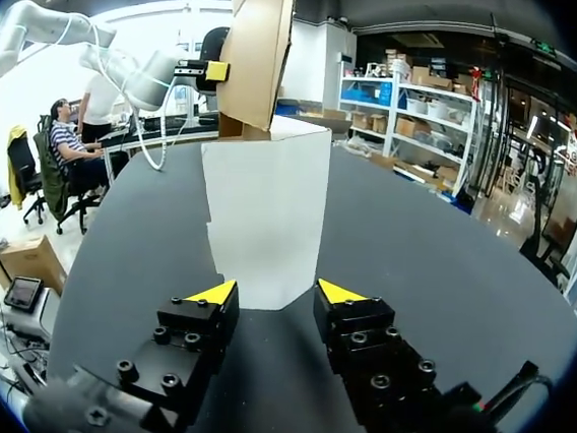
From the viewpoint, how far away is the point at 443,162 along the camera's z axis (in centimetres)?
214.2

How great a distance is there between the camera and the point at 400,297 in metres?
0.180

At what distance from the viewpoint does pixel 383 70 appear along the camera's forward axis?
2414 mm

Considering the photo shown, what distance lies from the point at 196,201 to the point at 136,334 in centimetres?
23.0

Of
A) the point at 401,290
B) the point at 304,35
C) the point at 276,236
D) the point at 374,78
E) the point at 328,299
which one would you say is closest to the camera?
the point at 328,299

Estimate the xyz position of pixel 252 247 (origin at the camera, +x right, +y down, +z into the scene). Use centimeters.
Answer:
(-2.2, 1.9, 12.8)

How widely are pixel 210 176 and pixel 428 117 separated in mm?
2799

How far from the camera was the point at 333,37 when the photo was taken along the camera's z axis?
2.735 meters

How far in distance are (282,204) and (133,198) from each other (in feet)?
1.056

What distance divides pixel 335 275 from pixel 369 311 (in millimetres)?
129

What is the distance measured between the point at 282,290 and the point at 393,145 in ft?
10.163

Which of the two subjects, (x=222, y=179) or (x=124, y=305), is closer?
(x=222, y=179)

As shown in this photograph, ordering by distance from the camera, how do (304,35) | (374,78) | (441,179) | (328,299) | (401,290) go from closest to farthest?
(328,299) < (401,290) < (441,179) < (374,78) < (304,35)

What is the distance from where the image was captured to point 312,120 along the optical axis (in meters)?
1.988

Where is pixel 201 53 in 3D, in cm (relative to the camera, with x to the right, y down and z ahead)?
(-13.4, -25.5, 24.3)

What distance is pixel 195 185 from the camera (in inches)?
14.39

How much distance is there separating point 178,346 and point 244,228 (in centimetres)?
7.4

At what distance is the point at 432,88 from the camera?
1.737 meters

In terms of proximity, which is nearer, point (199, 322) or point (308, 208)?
point (199, 322)

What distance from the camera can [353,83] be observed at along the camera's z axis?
121.86 inches

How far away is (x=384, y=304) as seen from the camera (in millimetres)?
83

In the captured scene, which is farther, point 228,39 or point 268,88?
point 228,39

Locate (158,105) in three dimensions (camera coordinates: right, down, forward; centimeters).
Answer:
(-31.4, -26.9, 39.9)
